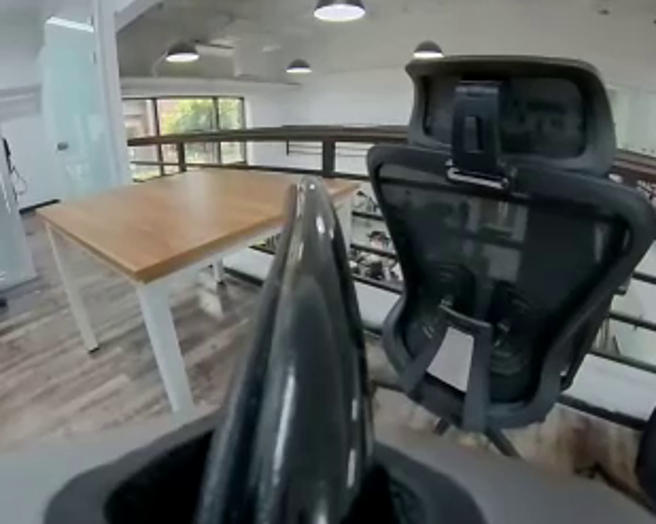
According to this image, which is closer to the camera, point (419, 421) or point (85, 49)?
point (419, 421)

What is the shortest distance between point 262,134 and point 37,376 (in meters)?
1.75

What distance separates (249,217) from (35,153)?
4462 mm

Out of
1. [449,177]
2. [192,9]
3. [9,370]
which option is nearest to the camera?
[449,177]

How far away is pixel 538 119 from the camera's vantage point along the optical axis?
15.17 inches

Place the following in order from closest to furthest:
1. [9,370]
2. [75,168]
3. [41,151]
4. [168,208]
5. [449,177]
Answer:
[449,177] → [168,208] → [9,370] → [75,168] → [41,151]

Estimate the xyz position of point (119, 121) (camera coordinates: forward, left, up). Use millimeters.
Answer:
(2229, 1749, 1208)

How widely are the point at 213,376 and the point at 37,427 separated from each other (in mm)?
769

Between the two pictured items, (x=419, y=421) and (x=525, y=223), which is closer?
(x=525, y=223)

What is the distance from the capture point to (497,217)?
20.70 inches

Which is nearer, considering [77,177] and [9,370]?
[9,370]

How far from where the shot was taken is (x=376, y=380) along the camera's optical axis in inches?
48.50

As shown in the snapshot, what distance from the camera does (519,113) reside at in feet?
1.27

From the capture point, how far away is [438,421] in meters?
1.14

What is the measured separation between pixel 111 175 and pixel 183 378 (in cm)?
243.3

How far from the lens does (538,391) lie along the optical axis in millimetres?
650

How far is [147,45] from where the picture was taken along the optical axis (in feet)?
13.25

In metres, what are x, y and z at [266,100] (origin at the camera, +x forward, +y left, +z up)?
(6.705, 1.335, 3.702)

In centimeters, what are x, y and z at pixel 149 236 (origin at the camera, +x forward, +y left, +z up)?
(73.7, 45.5, 6.4)

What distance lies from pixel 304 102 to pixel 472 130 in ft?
22.74

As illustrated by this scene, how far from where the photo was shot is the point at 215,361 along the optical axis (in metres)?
1.37

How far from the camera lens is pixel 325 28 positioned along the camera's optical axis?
18.133 feet

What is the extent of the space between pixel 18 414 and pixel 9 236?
5.222 feet
